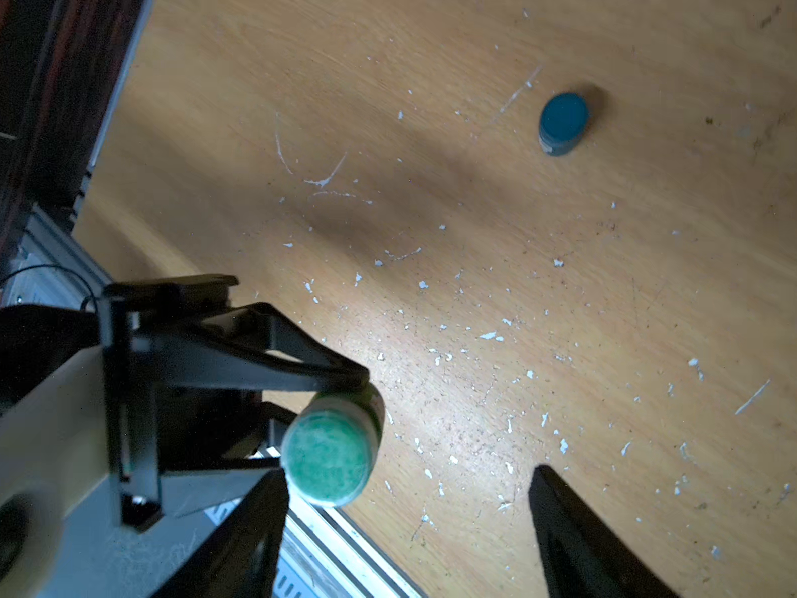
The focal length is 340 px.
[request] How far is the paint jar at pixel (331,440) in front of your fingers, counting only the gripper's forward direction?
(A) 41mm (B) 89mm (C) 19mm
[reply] C
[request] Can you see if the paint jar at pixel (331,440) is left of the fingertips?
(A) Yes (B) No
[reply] A
